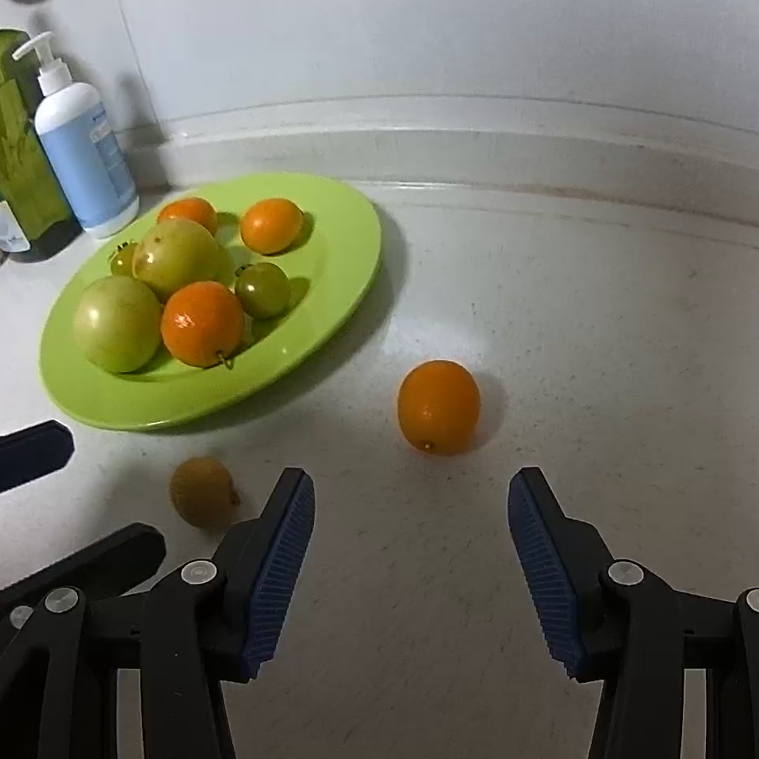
The real-world distance between the lime green plate near <341, 231> and the white-blue pump bottle near <83, 151> is approximately 229 millimeters.
Measured from the camera, the closer of the small brown fruit near <202, 490> and the white-blue pump bottle near <83, 151> is the small brown fruit.
In camera coordinates, the lime green plate near <341, 231> has a depth of 273 millimeters.
The picture puts the loose orange near <438, 407> at a depth of 171 millimeters.
To fit around the loose orange near <438, 407>, the fingers should spread 31 millimeters.
